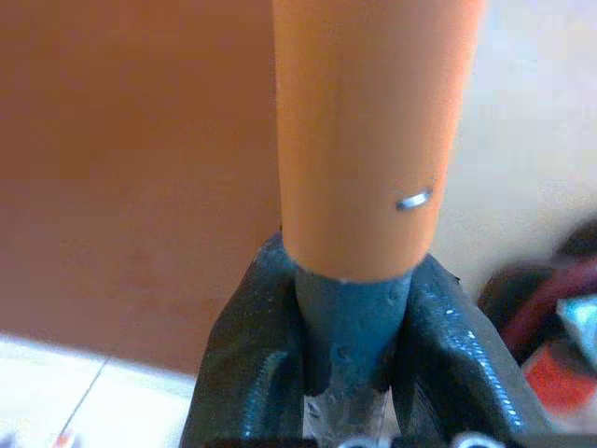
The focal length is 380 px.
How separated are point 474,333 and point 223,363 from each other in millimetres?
40

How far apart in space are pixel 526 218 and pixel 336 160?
0.928 m

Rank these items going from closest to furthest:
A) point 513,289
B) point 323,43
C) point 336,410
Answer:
point 323,43
point 336,410
point 513,289

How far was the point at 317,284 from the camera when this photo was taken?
61 millimetres

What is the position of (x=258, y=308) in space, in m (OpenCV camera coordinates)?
(-0.007, 0.014, 0.065)

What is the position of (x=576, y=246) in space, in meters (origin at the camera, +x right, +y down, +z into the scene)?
(0.629, 0.055, 0.870)

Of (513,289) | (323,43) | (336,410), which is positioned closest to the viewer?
(323,43)

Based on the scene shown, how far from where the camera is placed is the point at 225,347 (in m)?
0.062

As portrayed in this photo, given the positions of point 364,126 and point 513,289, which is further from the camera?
point 513,289

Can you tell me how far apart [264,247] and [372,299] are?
27mm

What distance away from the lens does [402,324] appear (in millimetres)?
68

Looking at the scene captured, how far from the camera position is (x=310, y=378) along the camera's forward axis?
7.3 centimetres

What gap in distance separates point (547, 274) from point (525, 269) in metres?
0.054

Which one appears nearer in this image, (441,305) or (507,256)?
(441,305)

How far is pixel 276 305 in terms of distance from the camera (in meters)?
0.065

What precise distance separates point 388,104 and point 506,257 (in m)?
0.970

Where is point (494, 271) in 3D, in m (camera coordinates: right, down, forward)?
(0.466, 0.116, 0.917)

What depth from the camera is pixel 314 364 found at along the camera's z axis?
7.1 cm

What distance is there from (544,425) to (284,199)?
5.0 cm

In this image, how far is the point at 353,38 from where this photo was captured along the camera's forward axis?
4.9 centimetres

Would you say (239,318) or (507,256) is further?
(507,256)

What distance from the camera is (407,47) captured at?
4.9 centimetres

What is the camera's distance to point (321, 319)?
0.064m
